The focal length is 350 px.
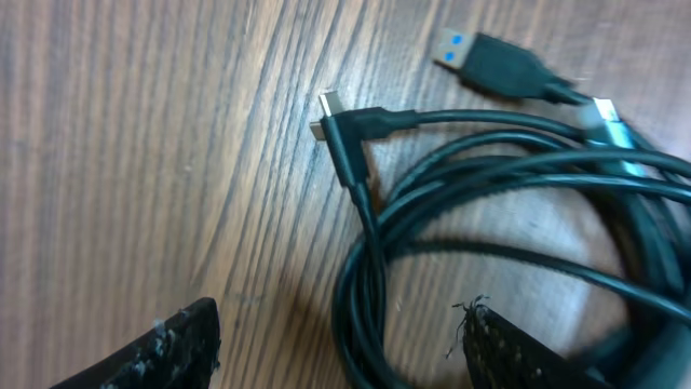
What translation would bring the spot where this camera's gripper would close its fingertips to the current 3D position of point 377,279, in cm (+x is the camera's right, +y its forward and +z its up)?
(1.2, 2.6, 0.5)

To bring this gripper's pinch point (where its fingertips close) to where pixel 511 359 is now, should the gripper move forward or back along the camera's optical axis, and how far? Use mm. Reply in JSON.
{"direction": "back", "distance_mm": 24}

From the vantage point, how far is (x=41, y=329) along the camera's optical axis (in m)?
0.16

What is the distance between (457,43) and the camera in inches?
5.04

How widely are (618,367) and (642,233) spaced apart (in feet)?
0.16

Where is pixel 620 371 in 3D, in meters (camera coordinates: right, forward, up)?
(0.095, 0.120, -0.061)

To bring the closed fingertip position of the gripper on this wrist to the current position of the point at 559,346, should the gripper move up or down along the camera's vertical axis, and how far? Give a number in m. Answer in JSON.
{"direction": "down", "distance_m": 0.022}

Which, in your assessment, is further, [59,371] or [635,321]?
[59,371]

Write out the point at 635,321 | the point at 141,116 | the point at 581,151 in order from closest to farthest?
1. the point at 581,151
2. the point at 635,321
3. the point at 141,116

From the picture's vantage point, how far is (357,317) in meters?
0.13

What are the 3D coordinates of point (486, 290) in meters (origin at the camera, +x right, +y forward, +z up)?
(0.053, 0.131, -0.036)

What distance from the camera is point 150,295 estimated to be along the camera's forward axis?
154 mm

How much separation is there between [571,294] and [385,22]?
0.404 feet

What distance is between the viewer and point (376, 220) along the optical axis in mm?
115

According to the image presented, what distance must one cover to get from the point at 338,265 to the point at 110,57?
0.14m

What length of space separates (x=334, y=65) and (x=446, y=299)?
0.10 m

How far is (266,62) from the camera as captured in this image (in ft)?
0.47

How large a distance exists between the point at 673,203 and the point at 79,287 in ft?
0.78

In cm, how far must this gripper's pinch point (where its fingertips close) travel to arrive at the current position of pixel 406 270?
4.8

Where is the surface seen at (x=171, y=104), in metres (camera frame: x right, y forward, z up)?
(-0.076, 0.151, 0.039)

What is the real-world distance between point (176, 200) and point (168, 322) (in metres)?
0.09

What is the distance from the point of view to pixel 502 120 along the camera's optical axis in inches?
4.68

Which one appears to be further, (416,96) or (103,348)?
(103,348)

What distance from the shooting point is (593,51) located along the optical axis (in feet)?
0.41

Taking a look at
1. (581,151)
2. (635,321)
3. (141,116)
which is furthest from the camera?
(141,116)

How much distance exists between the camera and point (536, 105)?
0.418 ft
